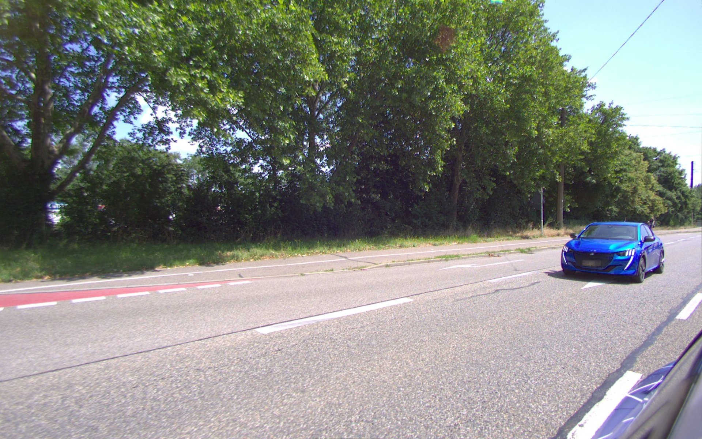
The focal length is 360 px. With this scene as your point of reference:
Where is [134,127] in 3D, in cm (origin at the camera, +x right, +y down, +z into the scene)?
(-1214, -486, 2083)

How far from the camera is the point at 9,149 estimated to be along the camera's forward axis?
1298cm

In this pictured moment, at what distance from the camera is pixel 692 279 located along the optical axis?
895 cm

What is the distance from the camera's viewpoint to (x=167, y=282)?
324 inches

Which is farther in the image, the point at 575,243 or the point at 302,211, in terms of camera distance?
the point at 302,211

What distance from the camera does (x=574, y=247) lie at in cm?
964

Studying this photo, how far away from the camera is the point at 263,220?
17.8 m

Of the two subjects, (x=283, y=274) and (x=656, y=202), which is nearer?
(x=283, y=274)

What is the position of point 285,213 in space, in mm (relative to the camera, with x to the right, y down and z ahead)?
(-3085, -102, 18371)

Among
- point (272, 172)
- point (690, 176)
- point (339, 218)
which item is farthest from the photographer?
point (690, 176)

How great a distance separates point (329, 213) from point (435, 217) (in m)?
8.29

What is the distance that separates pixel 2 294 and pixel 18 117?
41.8 feet

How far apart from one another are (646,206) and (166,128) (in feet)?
173

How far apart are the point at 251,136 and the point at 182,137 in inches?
225

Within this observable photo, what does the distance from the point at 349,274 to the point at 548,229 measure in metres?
23.5

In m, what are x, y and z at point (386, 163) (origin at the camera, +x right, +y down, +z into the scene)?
(2.95, -3.68, 26.67)

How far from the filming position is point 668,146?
58.1 m

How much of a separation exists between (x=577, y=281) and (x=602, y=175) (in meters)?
29.4

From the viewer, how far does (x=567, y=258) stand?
31.7 feet

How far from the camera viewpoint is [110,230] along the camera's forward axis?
15.9 metres

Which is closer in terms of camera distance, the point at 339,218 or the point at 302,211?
the point at 302,211

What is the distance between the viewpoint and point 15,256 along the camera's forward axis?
35.2 ft

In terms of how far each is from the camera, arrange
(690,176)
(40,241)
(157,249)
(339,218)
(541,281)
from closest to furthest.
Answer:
(541,281), (157,249), (40,241), (339,218), (690,176)
